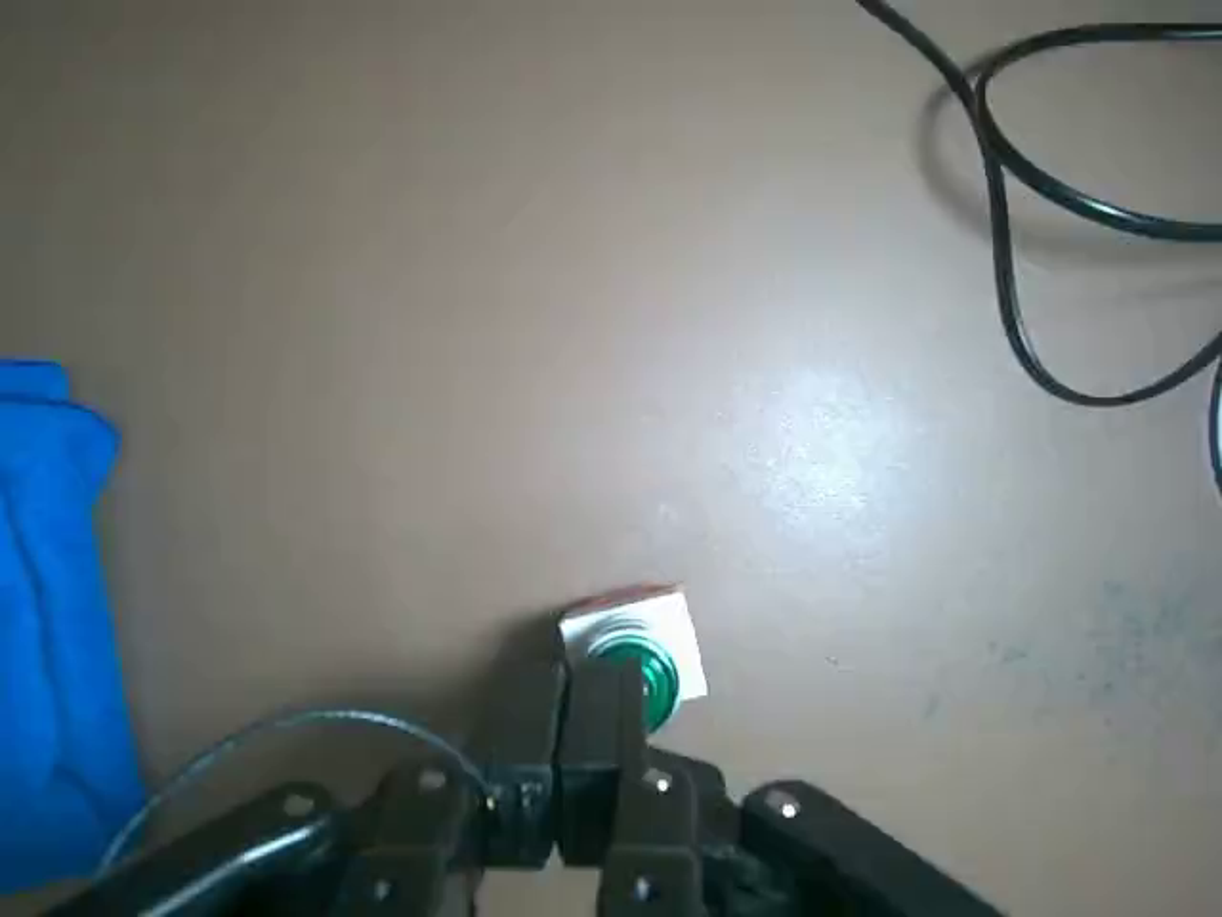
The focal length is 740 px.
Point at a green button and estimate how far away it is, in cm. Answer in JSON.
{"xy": [659, 692], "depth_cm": 18.0}
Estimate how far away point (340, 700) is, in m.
0.259
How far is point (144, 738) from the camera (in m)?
0.261
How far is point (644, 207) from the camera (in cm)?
25.7
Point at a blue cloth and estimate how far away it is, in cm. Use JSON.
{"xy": [58, 631], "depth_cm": 23.9}
